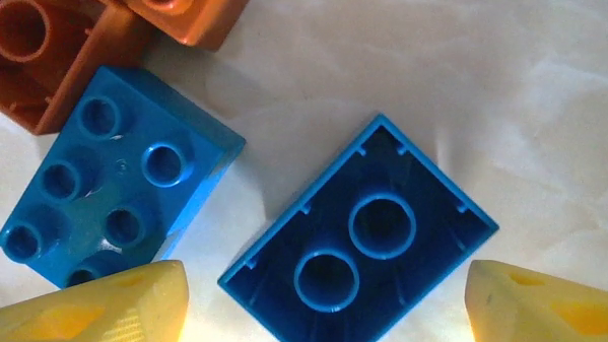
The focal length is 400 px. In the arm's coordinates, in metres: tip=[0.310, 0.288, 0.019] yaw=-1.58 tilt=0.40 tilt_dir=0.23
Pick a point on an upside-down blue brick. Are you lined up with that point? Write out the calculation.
Upside-down blue brick: at (360, 237)
Spot straight below the gripper: (327, 280)
Error right in the picture ~ 0.007 m
Error up in the picture ~ 0.014 m
Picture right, in the arm's axes = (cos(yaw), sin(yaw)) = (cos(-1.58), sin(-1.58)) = (-0.009, -1.000)
Picture up, in the arm's axes = (-sin(yaw), cos(yaw)) = (1.000, -0.009)
Move = error right * picture right + error up * picture up = 0.007 * (-0.009, -1.000) + 0.014 * (1.000, -0.009) = (0.014, -0.007) m
Target = tip + move = (0.310, 0.288) + (0.014, -0.007) = (0.324, 0.281) m
Length of the move = sqrt(0.014**2 + (-0.007)**2) = 0.016 m
Lined up (within 0.02 m)? 0.016 < 0.02, so yes
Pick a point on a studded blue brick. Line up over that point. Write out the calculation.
Studded blue brick: at (112, 177)
Spot straight below the gripper: (327, 280)
Error right in the picture ~ -0.045 m
Error up in the picture ~ 0.026 m
Picture right, in the arm's axes = (cos(yaw), sin(yaw)) = (cos(-1.58), sin(-1.58)) = (-0.009, -1.000)
Picture up, in the arm's axes = (-sin(yaw), cos(yaw)) = (1.000, -0.009)
Move = error right * picture right + error up * picture up = -0.045 * (-0.009, -1.000) + 0.026 * (1.000, -0.009) = (0.026, 0.045) m
Target = tip + move = (0.310, 0.288) + (0.026, 0.045) = (0.336, 0.333) m
Length of the move = sqrt(0.026**2 + 0.045**2) = 0.052 m
Lined up to begin with (within 0.02 m)? 0.052 >= 0.02, so no
